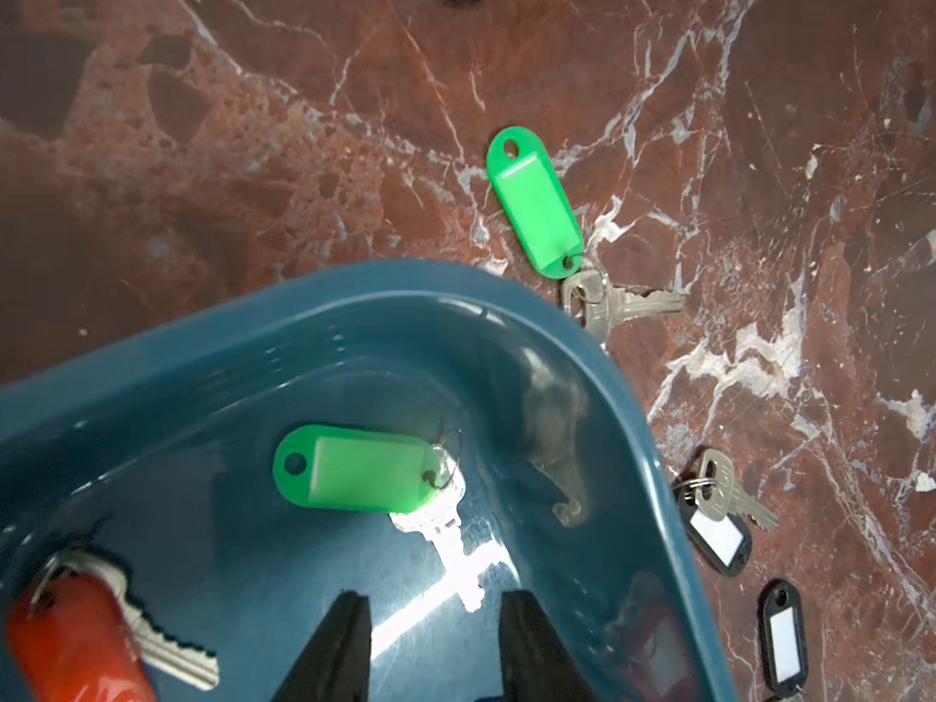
Prompt: To push the red-tagged key near 80,653 toward the green-tagged key near 355,468, should I put my hand on the left or right side of the red-tagged key near 80,653, as seen from the camera?
Response: left

Prompt: After a quarter turn to the left, which edge would the red-tagged key near 80,653 be closer to, the bottom or top?
Response: bottom

Prompt: Trimming the picture strip by strip from its bottom, does the green-tagged key near 355,468 survive longer than the red-tagged key near 80,653?
Response: yes

